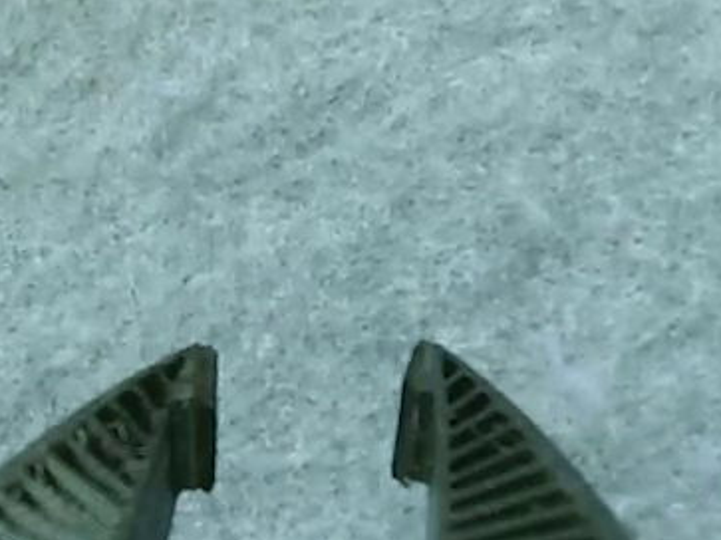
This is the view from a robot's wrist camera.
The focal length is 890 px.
[request] From the camera, how far is the spot at pixel x=358, y=443?
A) 25.5 cm B) 16.1 cm C) 40.2 cm D) 10.2 cm
[reply] B) 16.1 cm
[request] Need depth of the spot at pixel x=670, y=370 from the camera.
A) 7.8 cm B) 62.6 cm C) 31.2 cm D) 15.6 cm
[reply] D) 15.6 cm
[request] In this picture, how far from the camera is the spot at pixel x=273, y=181?
A) 8.9 cm B) 17.3 cm
[reply] B) 17.3 cm
[request] Please tell me the depth of the spot at pixel x=716, y=211 as seen from the camera.
A) 68.9 cm B) 143.1 cm C) 33.2 cm D) 16.0 cm
[reply] D) 16.0 cm
[request] Tell me how far into the scene the spot at pixel x=561, y=251 sits, measured from the camera.
A) 26.6 cm B) 16.2 cm
[reply] B) 16.2 cm
[request] camera to the spot at pixel x=430, y=40 distance pls
A) 37.7 cm B) 17.4 cm
[reply] B) 17.4 cm
[request] What is the true 3D distance from the spot at pixel x=561, y=251 to the spot at pixel x=358, y=443?
A) 4.9 cm B) 9.2 cm
[reply] A) 4.9 cm
[request] Can you tell how far the spot at pixel x=654, y=58 is from the camera?
A) 33.6 cm B) 16.7 cm C) 8.3 cm
[reply] B) 16.7 cm
